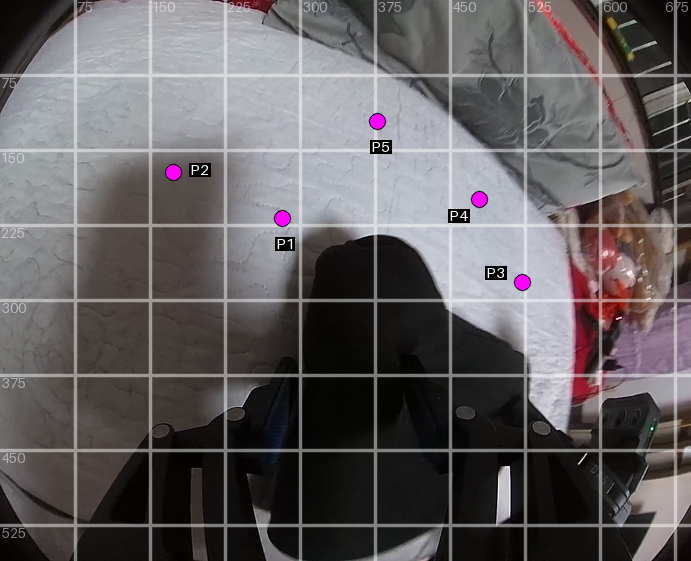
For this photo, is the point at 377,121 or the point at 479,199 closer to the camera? point at 377,121
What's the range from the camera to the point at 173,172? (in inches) 3.1
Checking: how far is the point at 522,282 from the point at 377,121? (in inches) 7.2
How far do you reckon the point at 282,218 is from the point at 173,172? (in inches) 1.9
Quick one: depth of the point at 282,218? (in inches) 3.9
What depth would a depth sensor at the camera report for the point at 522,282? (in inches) 8.0
